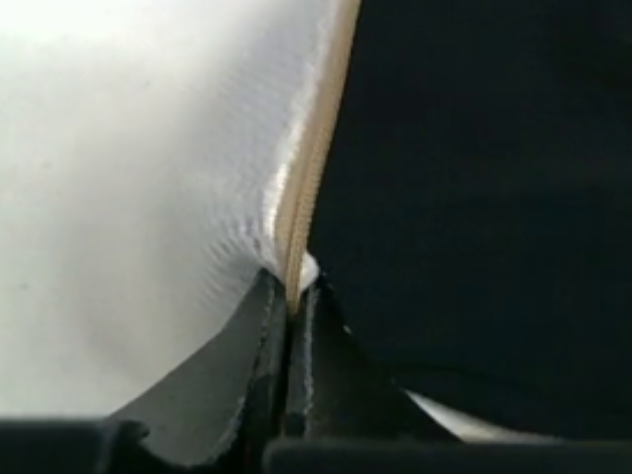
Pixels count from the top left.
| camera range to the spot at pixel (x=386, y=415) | 0.08m |
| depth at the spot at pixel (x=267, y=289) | 0.13m |
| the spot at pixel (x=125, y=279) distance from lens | 0.32m |
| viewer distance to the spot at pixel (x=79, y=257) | 0.31m |
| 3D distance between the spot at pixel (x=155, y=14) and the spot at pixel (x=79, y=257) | 0.12m |
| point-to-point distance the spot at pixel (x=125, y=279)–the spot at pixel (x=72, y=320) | 0.03m |
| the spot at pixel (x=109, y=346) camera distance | 0.32m |
